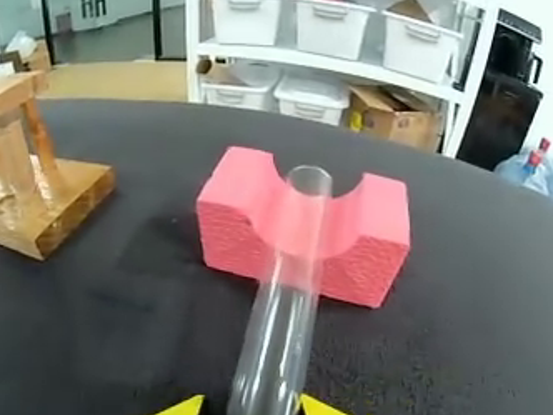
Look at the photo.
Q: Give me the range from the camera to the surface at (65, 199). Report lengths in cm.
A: 16.3
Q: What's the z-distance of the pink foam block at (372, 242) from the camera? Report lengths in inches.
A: 4.8
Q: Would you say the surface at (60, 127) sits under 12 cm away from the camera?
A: no
